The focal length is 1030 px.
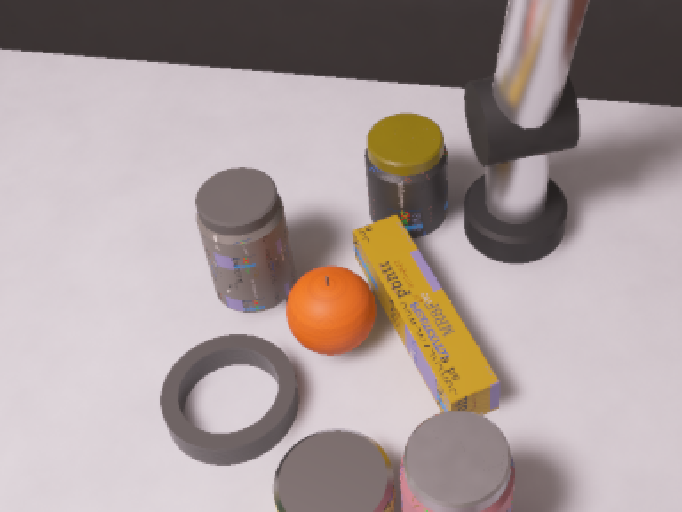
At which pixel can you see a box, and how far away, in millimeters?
[425,319], 820 millimeters

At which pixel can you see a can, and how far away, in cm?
[334, 491], 73.8 cm

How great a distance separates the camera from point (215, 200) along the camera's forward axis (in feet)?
2.686

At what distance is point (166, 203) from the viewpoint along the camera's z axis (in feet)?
3.213

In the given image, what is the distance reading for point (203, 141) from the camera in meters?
1.030

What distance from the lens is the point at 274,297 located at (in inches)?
34.43

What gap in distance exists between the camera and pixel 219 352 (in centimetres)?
84.0

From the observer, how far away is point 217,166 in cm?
100.6

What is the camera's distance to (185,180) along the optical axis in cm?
99.7

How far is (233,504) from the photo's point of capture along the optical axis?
779mm

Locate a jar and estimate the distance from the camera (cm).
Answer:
(457, 491), 65.7 cm
